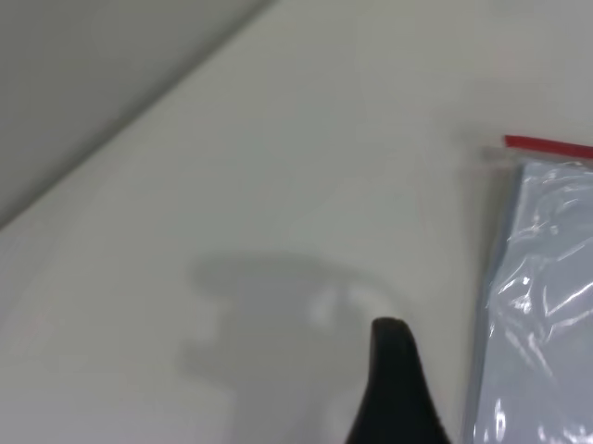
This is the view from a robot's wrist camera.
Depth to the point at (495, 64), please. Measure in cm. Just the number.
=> 45.7
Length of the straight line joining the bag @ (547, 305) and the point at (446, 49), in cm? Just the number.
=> 21.5
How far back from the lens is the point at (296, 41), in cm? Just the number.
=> 45.6
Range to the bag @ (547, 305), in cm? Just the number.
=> 42.8
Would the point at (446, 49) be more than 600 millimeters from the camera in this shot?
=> no
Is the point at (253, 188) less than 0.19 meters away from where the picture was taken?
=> no
